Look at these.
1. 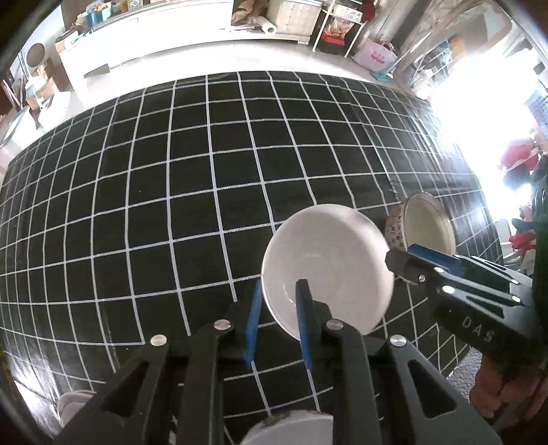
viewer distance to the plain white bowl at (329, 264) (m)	0.178
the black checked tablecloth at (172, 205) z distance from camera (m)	0.186
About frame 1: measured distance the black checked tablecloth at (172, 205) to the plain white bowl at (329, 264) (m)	0.157
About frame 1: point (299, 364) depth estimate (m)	0.168
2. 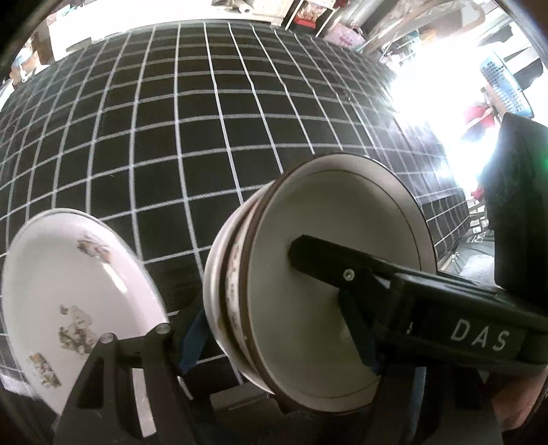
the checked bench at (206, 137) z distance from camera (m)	0.164
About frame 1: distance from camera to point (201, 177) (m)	0.201
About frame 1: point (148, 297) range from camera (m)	0.158
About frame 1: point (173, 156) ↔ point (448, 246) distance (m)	0.332
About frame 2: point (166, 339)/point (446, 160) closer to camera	point (166, 339)
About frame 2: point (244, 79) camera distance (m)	0.200
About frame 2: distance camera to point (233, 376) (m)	0.124
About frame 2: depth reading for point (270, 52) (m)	0.235
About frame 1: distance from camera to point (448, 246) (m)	0.187
